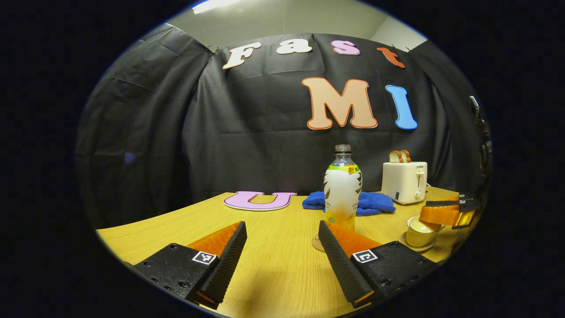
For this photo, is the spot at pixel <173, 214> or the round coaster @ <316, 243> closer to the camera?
the round coaster @ <316, 243>

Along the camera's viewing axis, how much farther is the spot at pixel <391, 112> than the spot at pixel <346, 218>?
38.8 centimetres

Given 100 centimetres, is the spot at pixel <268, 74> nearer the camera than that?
yes

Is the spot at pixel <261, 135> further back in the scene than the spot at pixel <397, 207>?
yes

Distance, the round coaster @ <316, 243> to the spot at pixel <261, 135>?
62.4 centimetres

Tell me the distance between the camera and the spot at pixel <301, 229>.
30.5 centimetres

